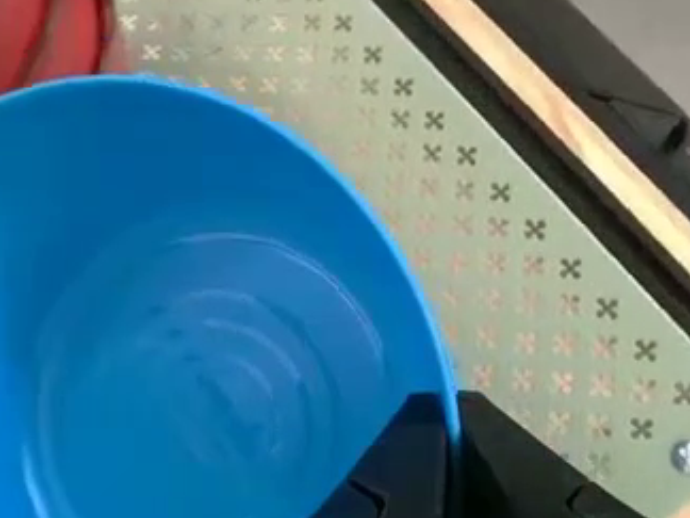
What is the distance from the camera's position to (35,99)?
123 mm

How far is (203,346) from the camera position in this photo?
0.149 m

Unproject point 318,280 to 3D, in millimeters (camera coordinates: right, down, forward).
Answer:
(-5, 5, 142)

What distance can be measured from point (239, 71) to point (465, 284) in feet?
0.355

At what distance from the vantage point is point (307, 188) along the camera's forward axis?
0.395 ft

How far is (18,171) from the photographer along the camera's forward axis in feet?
0.442

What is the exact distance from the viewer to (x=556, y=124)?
0.351m

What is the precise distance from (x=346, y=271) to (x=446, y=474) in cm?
6.4

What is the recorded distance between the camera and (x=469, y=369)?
20.5cm

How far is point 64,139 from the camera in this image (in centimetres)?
13.1

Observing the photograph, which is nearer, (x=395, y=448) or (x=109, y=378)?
(x=395, y=448)

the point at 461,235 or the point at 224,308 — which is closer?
the point at 224,308

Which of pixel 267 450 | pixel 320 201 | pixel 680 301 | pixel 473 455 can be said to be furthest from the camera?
pixel 680 301

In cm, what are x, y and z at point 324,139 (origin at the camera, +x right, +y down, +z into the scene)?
(-0.6, -3.9, 23.2)

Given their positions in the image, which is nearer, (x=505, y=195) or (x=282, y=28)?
(x=505, y=195)

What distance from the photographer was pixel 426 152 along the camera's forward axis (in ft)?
0.732

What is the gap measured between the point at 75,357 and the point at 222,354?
0.034m

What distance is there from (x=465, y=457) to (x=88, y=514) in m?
0.103

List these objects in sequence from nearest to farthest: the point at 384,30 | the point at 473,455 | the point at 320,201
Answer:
the point at 473,455 < the point at 320,201 < the point at 384,30

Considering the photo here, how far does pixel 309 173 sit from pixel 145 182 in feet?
0.138

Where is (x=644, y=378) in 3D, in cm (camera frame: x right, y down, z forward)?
(8.7, 3.5, 19.4)

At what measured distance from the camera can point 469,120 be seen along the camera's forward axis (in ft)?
0.728

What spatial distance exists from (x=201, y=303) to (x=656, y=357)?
0.131 metres
